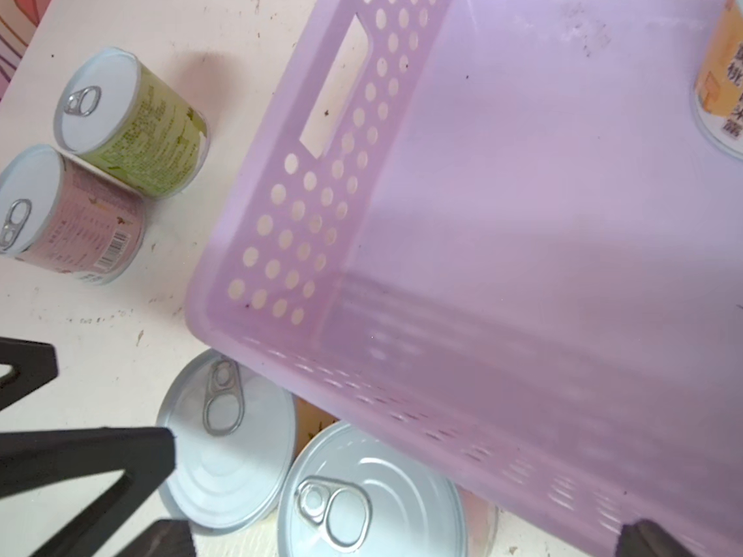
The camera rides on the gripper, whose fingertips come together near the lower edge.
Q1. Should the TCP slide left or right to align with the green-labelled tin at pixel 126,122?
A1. left

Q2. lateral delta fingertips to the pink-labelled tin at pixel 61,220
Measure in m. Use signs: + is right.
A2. -0.231

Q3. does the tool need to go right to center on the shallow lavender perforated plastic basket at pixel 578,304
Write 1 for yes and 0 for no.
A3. 1

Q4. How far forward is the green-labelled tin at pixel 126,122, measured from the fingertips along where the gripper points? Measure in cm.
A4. 23.5

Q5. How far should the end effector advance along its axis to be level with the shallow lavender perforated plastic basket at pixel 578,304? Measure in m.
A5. 0.128

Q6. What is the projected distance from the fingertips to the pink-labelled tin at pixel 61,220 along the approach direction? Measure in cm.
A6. 21.3

